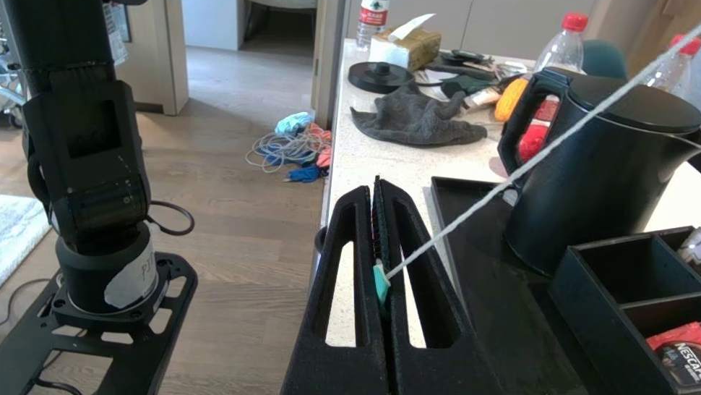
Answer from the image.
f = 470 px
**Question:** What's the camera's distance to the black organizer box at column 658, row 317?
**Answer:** 40.1 cm

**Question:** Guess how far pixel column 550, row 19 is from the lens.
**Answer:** 206.7 cm

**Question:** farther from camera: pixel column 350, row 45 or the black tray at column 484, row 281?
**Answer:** pixel column 350, row 45

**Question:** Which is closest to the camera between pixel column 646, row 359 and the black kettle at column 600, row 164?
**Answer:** pixel column 646, row 359

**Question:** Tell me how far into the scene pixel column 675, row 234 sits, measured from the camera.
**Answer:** 45.9 cm

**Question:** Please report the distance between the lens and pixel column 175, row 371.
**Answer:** 132.2 cm

